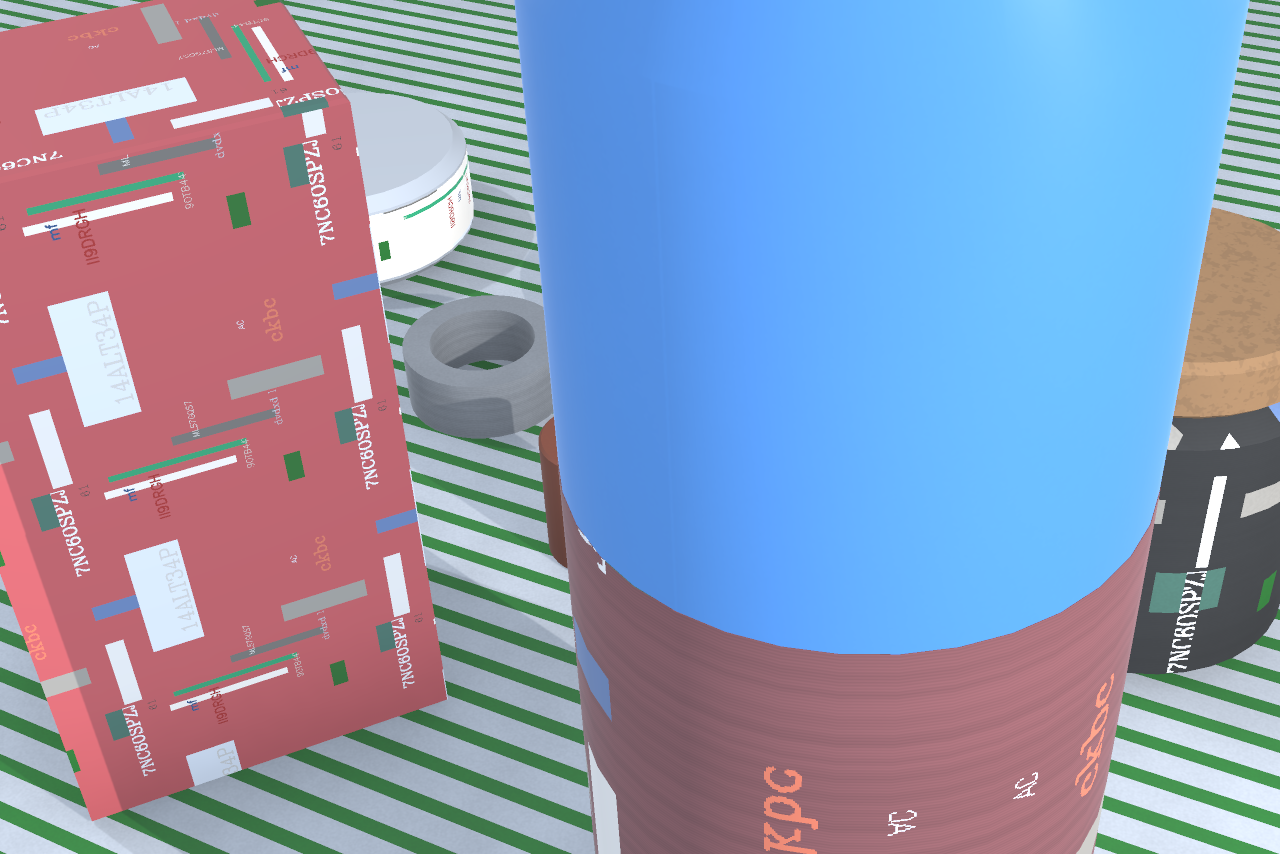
At what distance from the camera does the point at (971,150) appear (centimetres)? Tell me briefly.
17.6 centimetres, roughly.
depth from camera for the point at (75,203)
I need it in centimetres. Answer in a sentence.
That's 31.6 centimetres.
i need the depth for the point at (117,477)
I need it in centimetres. Tell me briefly.
Approximately 35.3 centimetres.
Which is nearer to us in this shot, the point at (823,78) or the point at (336,622)? Tell me briefly.
Looks like the point at (823,78).
Estimate how far the point at (971,150) lies from the point at (62,598) in the physical scene. I need it in centimetres. Tell me briefly.
Just about 25.3 centimetres.
i need the depth for the point at (916,209)
I need it in centimetres. Answer in a sentence.
Its depth is about 18.0 centimetres.
